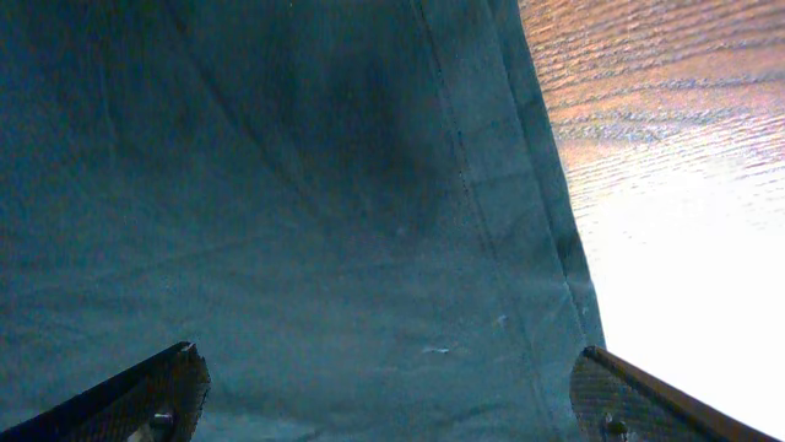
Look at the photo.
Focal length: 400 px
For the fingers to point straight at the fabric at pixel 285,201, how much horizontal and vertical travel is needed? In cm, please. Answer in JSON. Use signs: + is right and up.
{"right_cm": -4.2, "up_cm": 1.1}
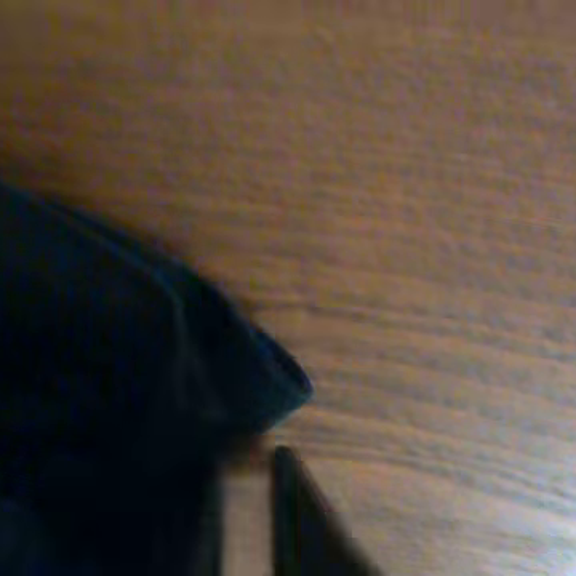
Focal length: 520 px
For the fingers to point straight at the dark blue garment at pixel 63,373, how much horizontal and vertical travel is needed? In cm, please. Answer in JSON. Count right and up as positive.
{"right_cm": -3.8, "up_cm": 1.0}
